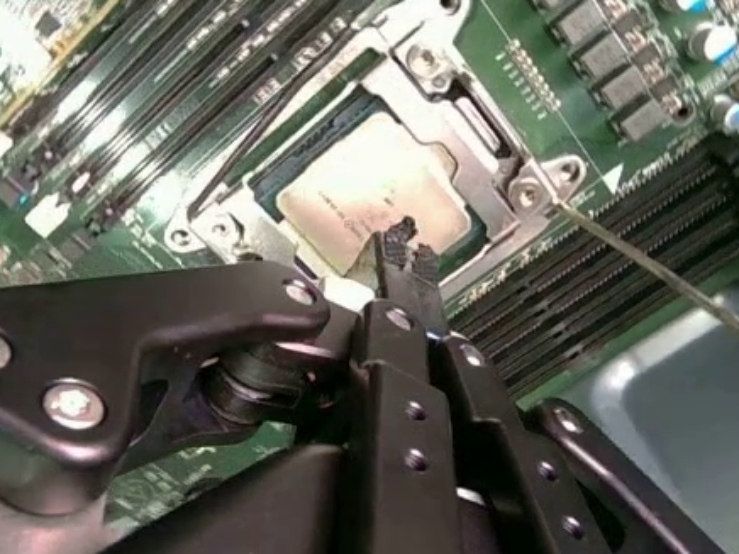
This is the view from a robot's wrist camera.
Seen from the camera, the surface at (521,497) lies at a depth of 90 mm.
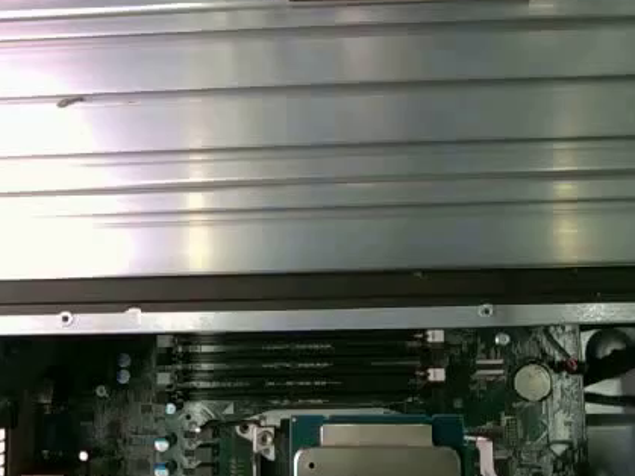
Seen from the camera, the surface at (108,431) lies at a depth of 340 mm.
